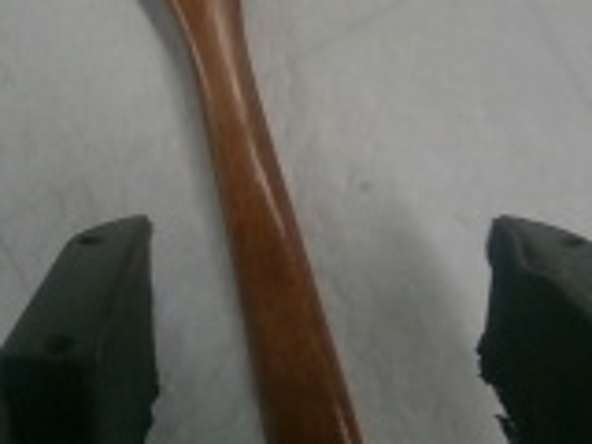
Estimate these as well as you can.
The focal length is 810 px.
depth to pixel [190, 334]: 129 mm
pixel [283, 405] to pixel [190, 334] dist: 19 mm
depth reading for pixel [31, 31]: 128 mm
